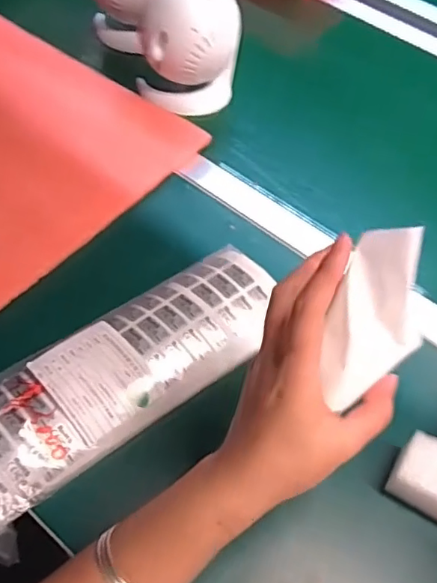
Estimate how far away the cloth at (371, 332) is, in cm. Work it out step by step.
Edge pixels: (362, 234), (357, 402)
Actual size ≈ 9.6 cm
Size in pixels = √((362 - 357)² + (402 - 234)²) = 168 px
Focal length ≈ 540 px
Depth = focal length × actual size / size in pixels = 540 × 9.6 / 168 = 30.9 cm
